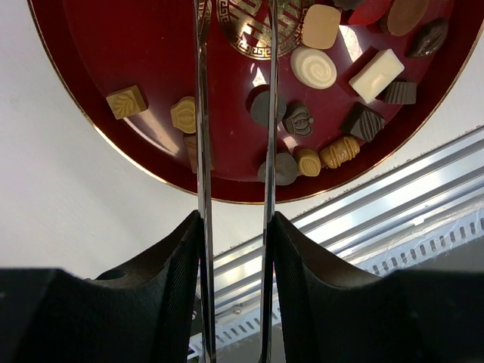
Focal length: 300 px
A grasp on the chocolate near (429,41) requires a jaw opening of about 20 millimeters.
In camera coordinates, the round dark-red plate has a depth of 215 millimeters.
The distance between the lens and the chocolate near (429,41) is 218 millimeters.
